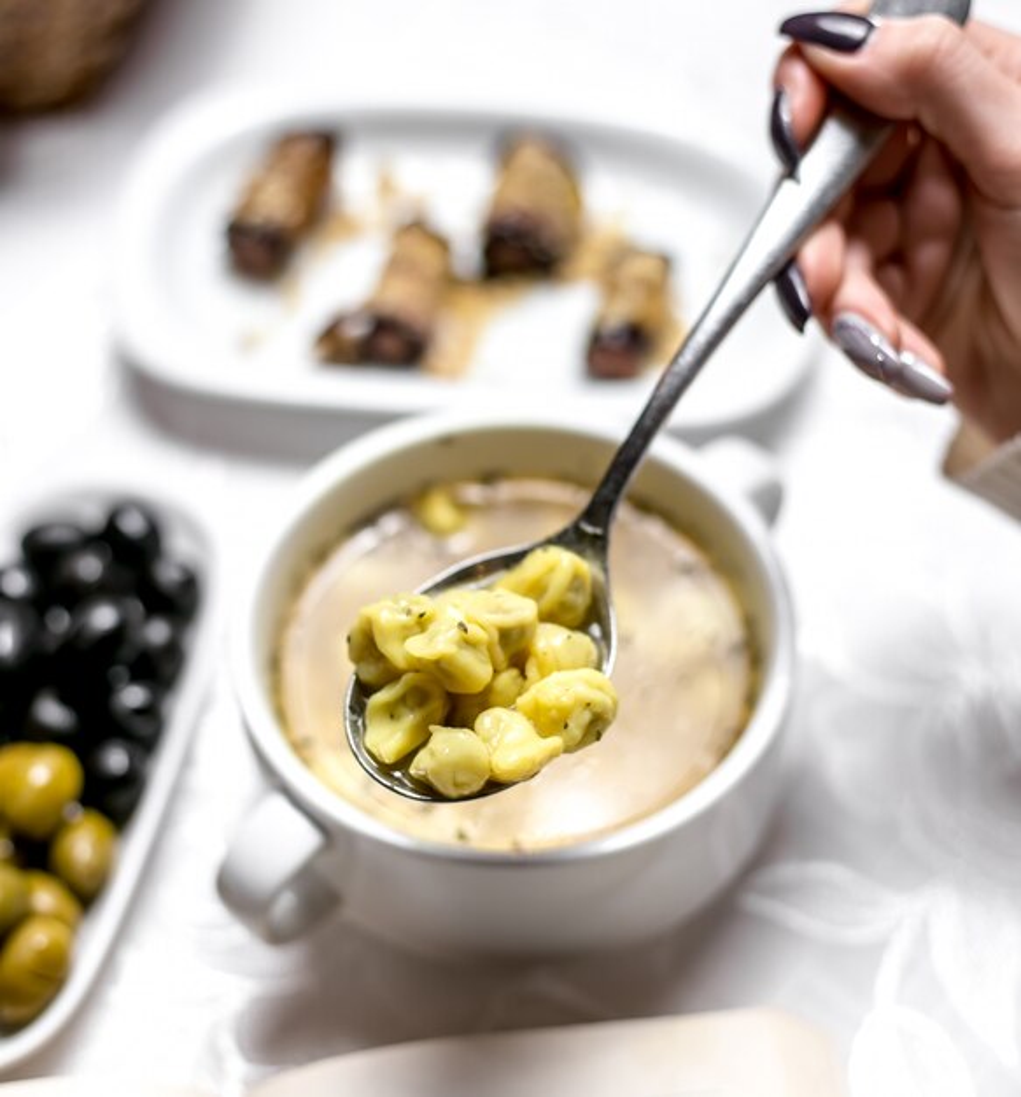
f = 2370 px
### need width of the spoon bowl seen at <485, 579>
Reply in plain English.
Around 4.2 cm across.

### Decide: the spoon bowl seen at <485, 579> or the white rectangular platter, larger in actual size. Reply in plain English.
The white rectangular platter wins.

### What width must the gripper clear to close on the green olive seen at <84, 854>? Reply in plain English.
I'd put it at 2.0 cm.

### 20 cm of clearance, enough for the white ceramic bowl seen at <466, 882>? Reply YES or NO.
YES

